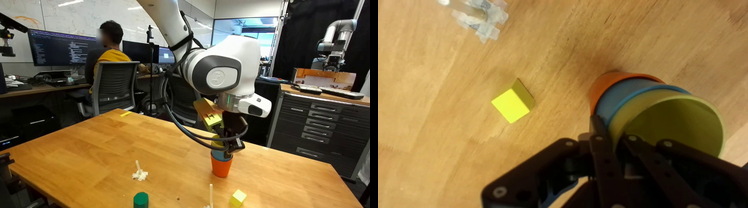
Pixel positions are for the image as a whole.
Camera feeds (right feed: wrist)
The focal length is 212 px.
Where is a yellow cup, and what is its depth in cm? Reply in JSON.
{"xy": [678, 124], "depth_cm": 18.0}
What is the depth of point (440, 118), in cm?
26.1
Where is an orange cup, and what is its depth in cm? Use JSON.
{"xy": [602, 86], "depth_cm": 20.2}
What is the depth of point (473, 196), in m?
0.320
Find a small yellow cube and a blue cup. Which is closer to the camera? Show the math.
Small yellow cube: at (510, 105), depth ~ 23.2 cm
Blue cup: at (624, 88), depth ~ 16.9 cm
Comparison: 16.9 < 23.2
Closer to the camera: blue cup
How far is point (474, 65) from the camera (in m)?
0.238
